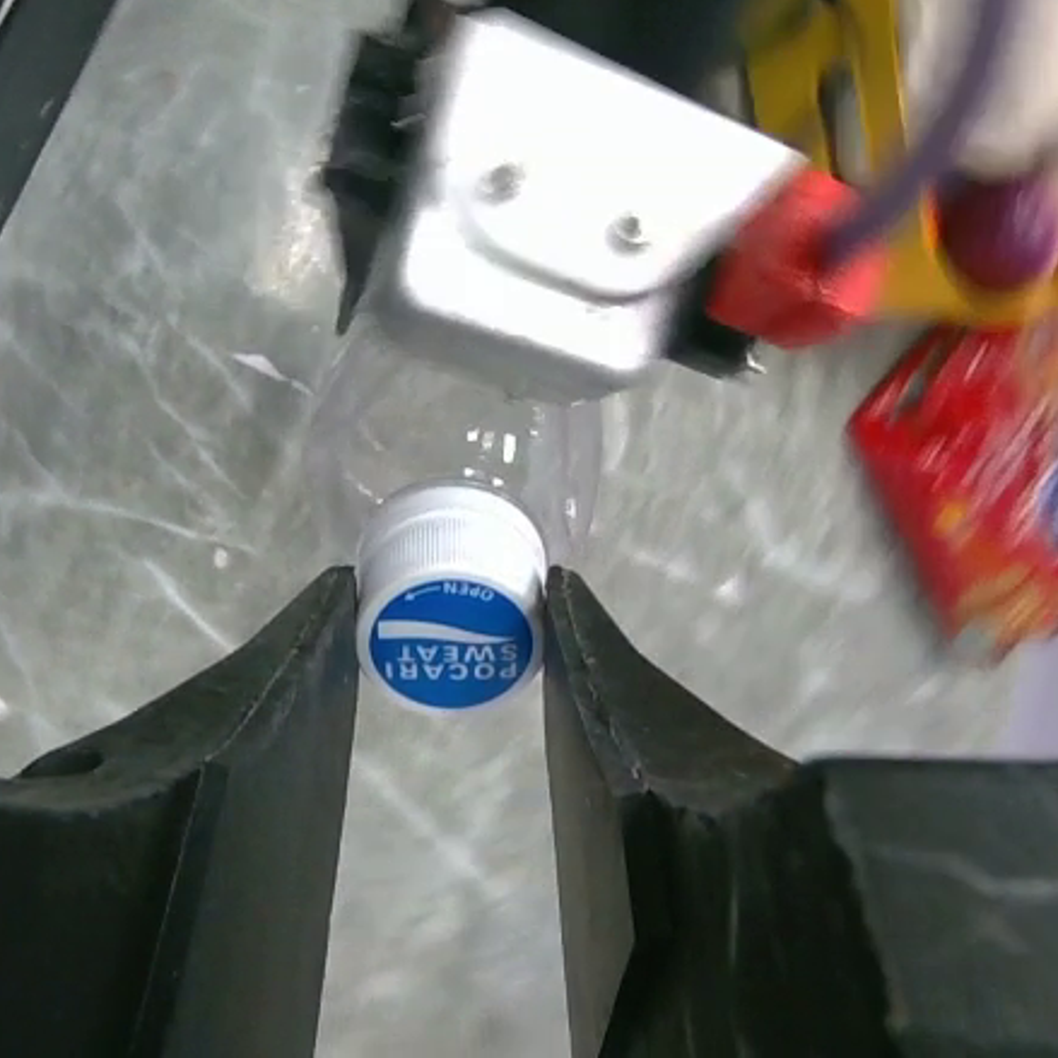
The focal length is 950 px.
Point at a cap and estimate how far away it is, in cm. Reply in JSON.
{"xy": [451, 553], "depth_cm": 13.8}
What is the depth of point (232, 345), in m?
0.419
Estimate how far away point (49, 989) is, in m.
0.030
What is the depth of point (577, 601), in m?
0.142
